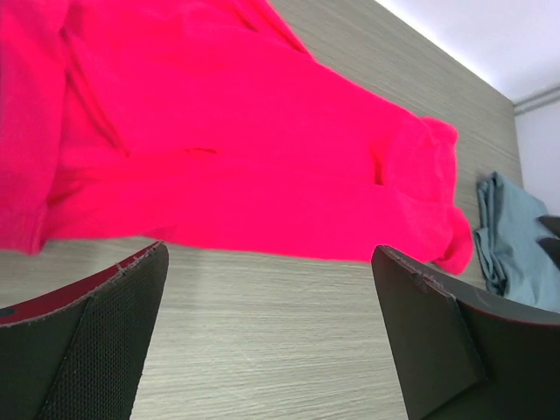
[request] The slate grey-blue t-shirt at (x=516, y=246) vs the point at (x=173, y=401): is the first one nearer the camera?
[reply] no
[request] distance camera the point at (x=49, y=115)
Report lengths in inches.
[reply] about 8.7 inches
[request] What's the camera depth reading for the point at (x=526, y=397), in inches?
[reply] about 2.6 inches
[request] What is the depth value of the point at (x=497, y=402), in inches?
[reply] about 2.8 inches
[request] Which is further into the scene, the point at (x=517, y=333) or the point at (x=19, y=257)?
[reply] the point at (x=19, y=257)
